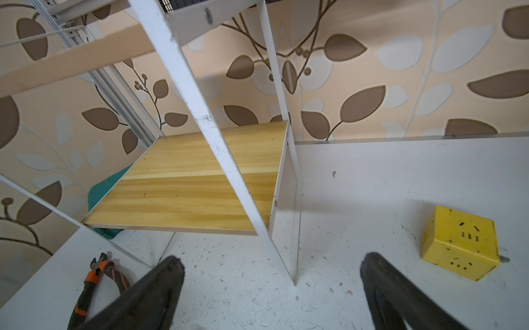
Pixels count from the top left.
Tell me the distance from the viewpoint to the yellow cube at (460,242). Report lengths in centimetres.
Close to 23.3 cm.
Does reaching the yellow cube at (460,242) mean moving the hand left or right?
Right, that's it.
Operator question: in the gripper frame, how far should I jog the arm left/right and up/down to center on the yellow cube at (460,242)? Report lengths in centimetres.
Go 23.9 cm to the right and 10.2 cm down.
